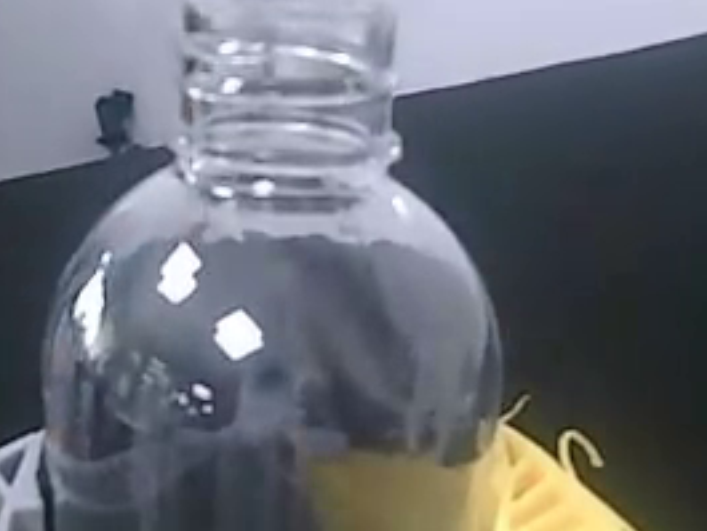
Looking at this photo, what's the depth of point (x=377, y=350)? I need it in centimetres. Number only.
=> 10.4
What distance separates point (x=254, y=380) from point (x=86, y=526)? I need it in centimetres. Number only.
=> 2.2
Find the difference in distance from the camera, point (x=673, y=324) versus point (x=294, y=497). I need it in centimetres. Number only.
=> 34.6
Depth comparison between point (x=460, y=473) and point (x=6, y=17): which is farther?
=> point (x=6, y=17)
